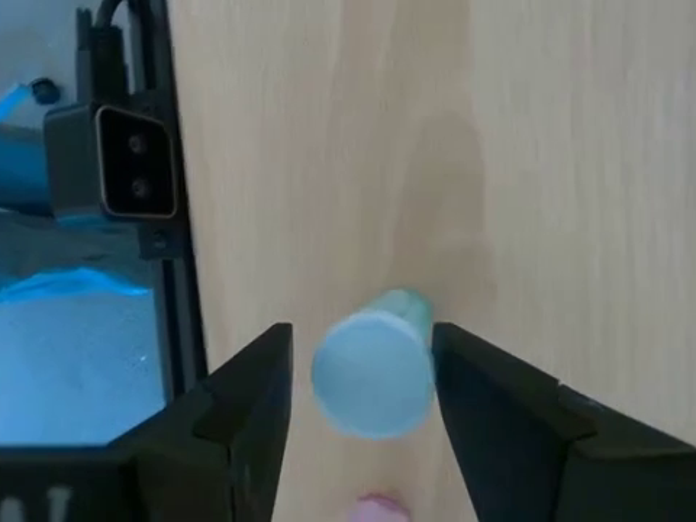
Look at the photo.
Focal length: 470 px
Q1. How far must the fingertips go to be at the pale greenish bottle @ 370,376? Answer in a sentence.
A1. The gap between the jaw tips and the pale greenish bottle @ 370,376 is about 0.022 m.

